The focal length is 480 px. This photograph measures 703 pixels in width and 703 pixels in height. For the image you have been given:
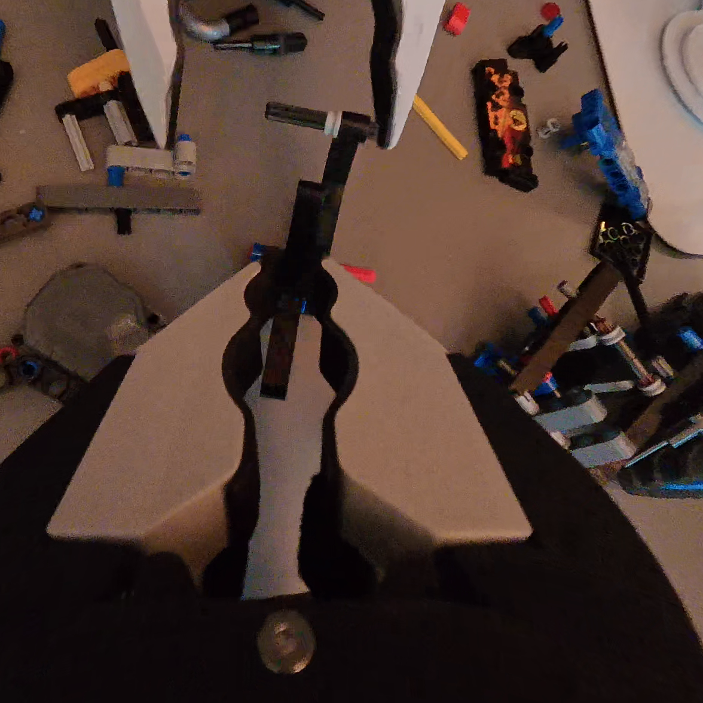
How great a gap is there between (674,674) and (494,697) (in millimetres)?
22

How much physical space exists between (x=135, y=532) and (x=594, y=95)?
261 mm

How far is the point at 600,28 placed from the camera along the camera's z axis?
10.89 inches

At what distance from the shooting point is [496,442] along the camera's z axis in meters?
0.082

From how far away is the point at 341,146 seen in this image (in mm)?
134

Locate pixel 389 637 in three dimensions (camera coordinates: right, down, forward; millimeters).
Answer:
(3, 29, 54)

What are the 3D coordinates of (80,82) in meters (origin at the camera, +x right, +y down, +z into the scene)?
(-0.098, -0.098, 0.154)

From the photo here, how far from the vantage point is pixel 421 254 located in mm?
211

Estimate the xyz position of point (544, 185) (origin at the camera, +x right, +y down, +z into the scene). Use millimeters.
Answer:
(93, -85, 245)

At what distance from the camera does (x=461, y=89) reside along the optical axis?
0.234 m

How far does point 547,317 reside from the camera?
0.222 metres

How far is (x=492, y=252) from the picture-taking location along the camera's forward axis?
0.743ft

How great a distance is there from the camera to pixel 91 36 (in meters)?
0.164

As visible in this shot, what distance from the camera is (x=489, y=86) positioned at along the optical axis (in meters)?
0.231
